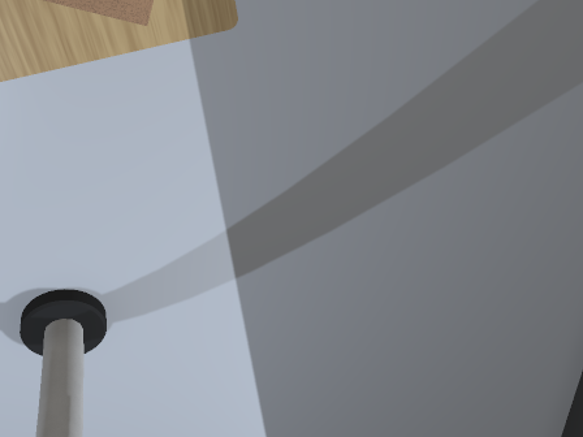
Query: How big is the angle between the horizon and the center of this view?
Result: roughly 49 deg
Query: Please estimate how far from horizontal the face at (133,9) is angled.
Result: roughly 0 deg
